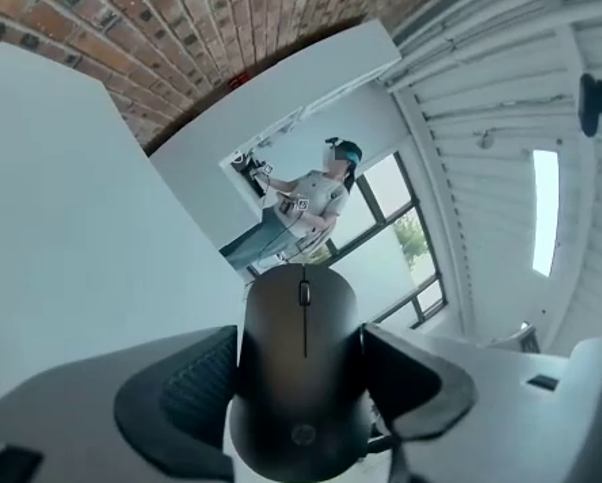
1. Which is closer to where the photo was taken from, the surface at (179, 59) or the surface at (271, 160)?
It's the surface at (179, 59).
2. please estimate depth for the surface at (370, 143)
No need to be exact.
It's 2.29 m away.
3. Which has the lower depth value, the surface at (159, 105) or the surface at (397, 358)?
I'd say the surface at (397, 358).
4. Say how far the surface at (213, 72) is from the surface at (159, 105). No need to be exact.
It's about 0.26 m.
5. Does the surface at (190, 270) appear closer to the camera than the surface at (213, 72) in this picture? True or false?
true
